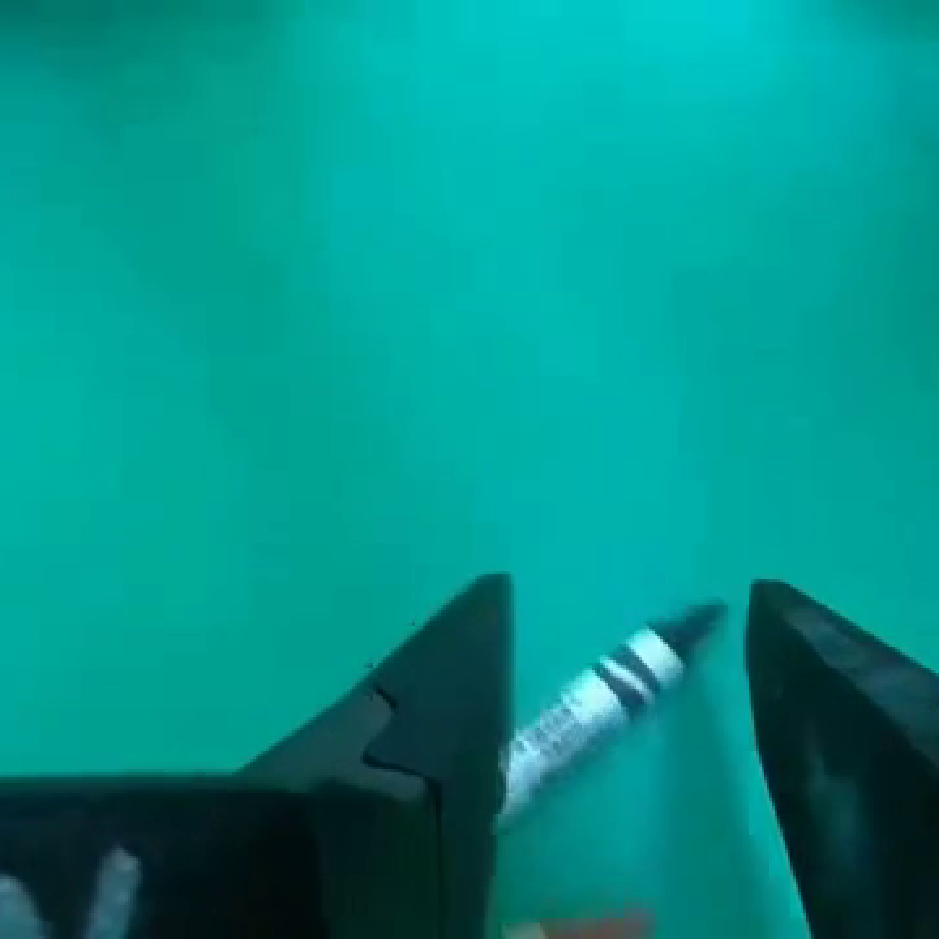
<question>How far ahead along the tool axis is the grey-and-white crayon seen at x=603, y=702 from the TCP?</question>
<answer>Around 0.6 centimeters.</answer>
